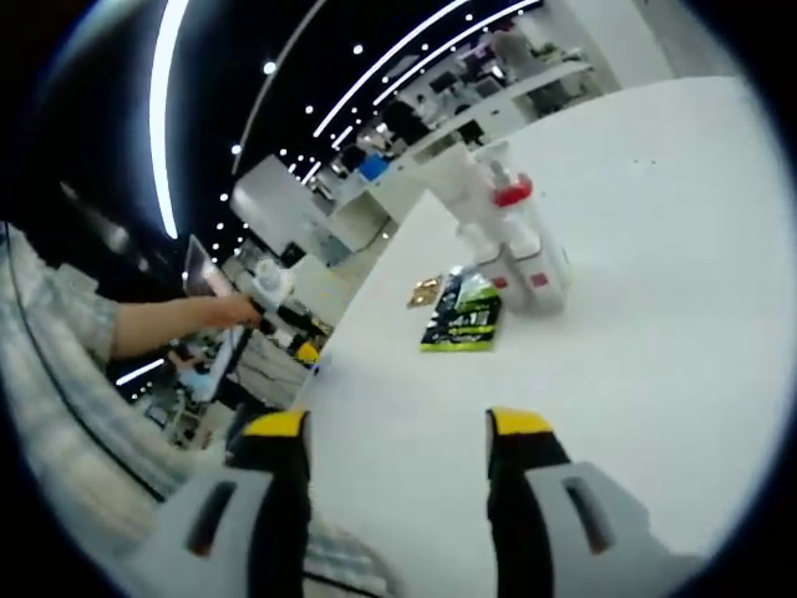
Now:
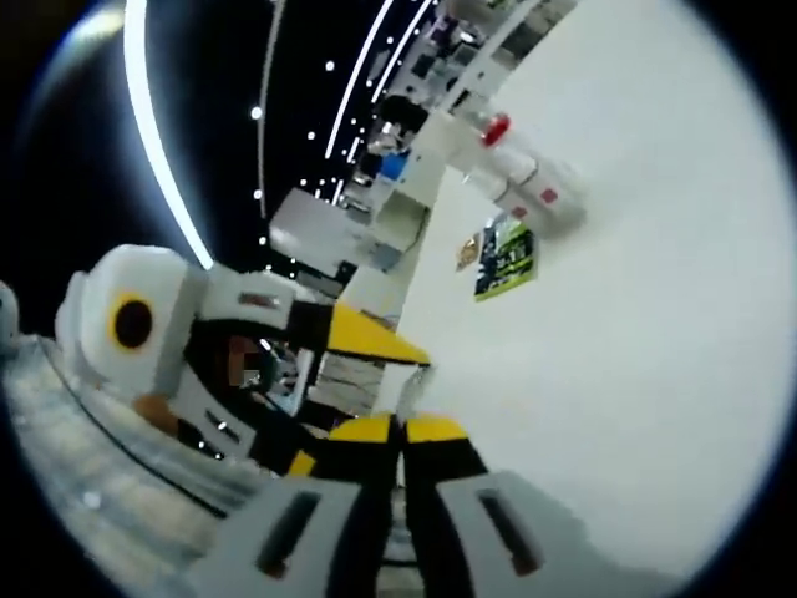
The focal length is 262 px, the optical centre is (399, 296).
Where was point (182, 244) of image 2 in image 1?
[148, 175]
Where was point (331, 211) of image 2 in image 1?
[299, 189]
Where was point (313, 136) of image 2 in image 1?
[310, 110]
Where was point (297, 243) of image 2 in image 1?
[255, 210]
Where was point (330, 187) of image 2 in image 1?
[306, 165]
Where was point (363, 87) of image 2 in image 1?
[377, 81]
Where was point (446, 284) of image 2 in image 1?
[392, 317]
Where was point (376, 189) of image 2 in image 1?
[349, 184]
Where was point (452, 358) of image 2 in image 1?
[381, 399]
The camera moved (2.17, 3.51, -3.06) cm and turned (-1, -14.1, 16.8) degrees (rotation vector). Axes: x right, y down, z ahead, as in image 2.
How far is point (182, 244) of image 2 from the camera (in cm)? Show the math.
In image 1: (148, 175)
Lens distortion: too large to triangulate
Depth ≈ 225.7 cm
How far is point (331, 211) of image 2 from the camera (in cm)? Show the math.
In image 1: (299, 189)
Lens distortion: too large to triangulate
Depth ≈ 473.8 cm
